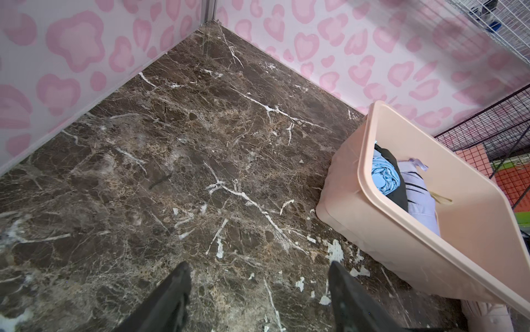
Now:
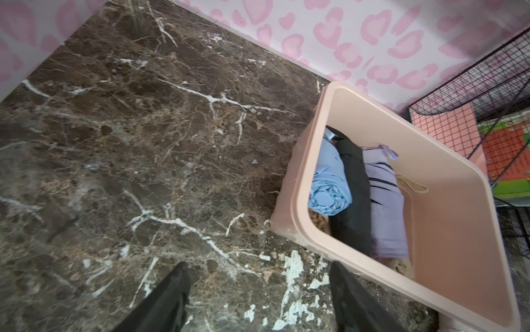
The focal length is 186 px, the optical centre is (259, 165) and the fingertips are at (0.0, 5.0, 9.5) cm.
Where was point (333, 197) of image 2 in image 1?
[385, 179]
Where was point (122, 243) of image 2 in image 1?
[201, 201]
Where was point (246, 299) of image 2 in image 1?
[297, 271]
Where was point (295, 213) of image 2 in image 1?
[363, 179]
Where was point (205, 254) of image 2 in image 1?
[264, 225]
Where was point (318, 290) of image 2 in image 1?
[357, 279]
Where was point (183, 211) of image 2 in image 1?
[247, 187]
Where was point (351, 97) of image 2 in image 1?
[392, 115]
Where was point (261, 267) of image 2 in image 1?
[309, 247]
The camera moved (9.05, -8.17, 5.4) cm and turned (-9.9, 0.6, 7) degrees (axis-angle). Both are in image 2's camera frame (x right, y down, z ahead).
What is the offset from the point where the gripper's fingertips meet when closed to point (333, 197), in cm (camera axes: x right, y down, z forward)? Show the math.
Match in image 1: (385, 179)
Lens distortion: small
Corrected for the turn = (385, 179) rotated by (9.9, -0.6, -7) degrees = (382, 131)
Shift in y = 131 - 197 = -66 px
Pixels from centre = 131 - 165 = -34 px
Depth = (focal length × move down - pixels from centre × move ahead) / shift = (186 × (-8.17) - (-34) × 5.4) / (-66) = (-1519.62 - (-183.6)) / (-66) = -1336.02 / (-66) = 20.2 cm
Right of the camera ≈ 8.2 cm
Down from the camera ≈ 3.3 cm
Offset = (right, down, depth) - fingertips = (8.2, 3.3, 20.2) - (0.0, 5.0, 9.5) = (8.2, -1.7, 10.7) cm
Would closing now pinch that exact spot? no
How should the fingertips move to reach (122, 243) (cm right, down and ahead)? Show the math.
Match in image 1: (201, 201)
Lens distortion: small
Corrected for the turn = (201, 201) rotated by (9.9, -0.6, -7) degrees = (203, 175)
Shift in x = 203 - 122 = 81 px
Pixels from centre = 203 - 259 = -56 px
Depth = (focal length × move right - pixels from centre × move ahead) / shift = (186 × 9.05 - (-56) × 5.4) / 81 = (1683.3 - (-302.4)) / 81 = 1985.7 / 81 = 24.5 cm
Right of the camera ≈ -18.0 cm
Down from the camera ≈ 9.5 cm
Offset = (right, down, depth) - fingertips = (-18.0, 9.5, 24.5) - (0.0, 5.0, 9.5) = (-18.0, 4.5, 15.0) cm
Would closing now pinch that exact spot? no
